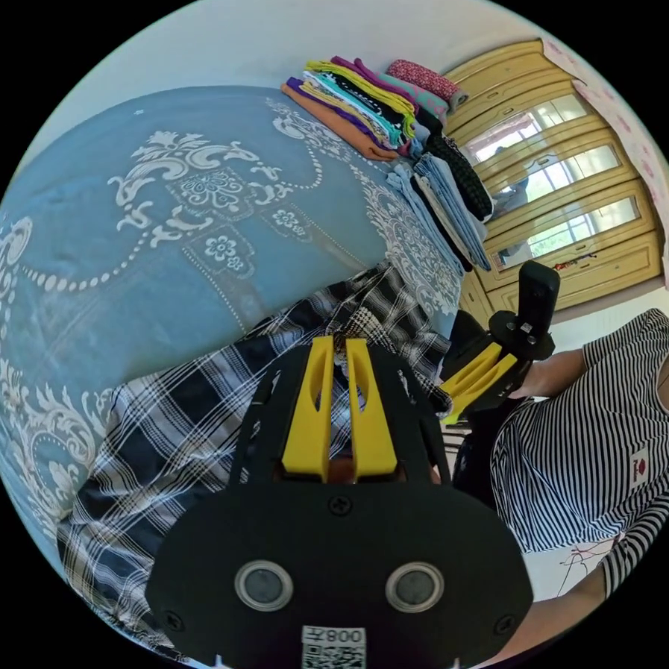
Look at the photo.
- closer to camera (the spot at pixel (x=456, y=499) vs the spot at pixel (x=361, y=182)): the spot at pixel (x=456, y=499)
- distant one of the spot at pixel (x=484, y=448), the spot at pixel (x=371, y=427): the spot at pixel (x=484, y=448)
- depth excess of the spot at pixel (x=419, y=172) over the spot at pixel (x=244, y=297): 32.3 cm
- lens-to-spot at pixel (x=260, y=335) distance: 27.5 cm
- est. distance the spot at pixel (x=419, y=172) to the spot at pixel (x=260, y=335): 81.7 cm
